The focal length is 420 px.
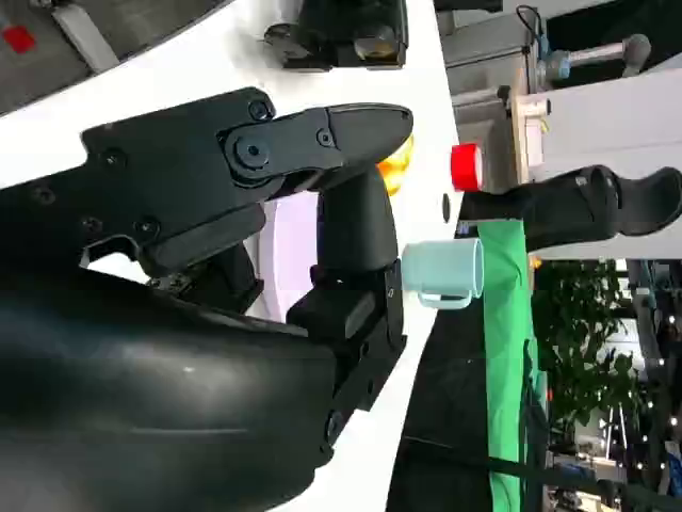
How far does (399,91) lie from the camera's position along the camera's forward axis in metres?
0.566

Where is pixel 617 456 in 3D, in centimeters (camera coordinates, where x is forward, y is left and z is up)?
(414.2, -276.6, -197.3)

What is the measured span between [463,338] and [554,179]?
820mm

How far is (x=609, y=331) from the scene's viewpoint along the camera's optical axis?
396.7 cm

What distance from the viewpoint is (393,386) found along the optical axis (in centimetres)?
52.7

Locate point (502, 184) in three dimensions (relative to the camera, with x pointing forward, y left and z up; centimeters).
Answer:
(205.2, -79.3, 37.2)

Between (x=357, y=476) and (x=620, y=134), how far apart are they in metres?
2.053

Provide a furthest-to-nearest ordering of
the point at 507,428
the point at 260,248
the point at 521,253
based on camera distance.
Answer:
the point at 521,253
the point at 507,428
the point at 260,248

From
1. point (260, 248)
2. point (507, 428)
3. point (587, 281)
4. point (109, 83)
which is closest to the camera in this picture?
point (109, 83)

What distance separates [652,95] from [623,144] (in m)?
0.215

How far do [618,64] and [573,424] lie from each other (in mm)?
3447

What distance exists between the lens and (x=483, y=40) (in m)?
2.138

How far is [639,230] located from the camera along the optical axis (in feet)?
4.334

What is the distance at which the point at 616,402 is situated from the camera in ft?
12.819

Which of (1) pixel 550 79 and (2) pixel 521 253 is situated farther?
(1) pixel 550 79

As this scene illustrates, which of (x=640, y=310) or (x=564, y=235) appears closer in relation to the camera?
(x=564, y=235)

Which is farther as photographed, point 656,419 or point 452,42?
point 656,419

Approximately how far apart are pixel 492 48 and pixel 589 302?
2.805 metres

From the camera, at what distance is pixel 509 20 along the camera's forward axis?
2.053 meters

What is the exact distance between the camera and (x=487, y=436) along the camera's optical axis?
81.2 cm

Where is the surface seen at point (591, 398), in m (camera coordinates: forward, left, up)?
(3.928, -2.378, -1.321)

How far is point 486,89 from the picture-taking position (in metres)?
1.998

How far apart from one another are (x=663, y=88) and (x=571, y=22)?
0.602 metres
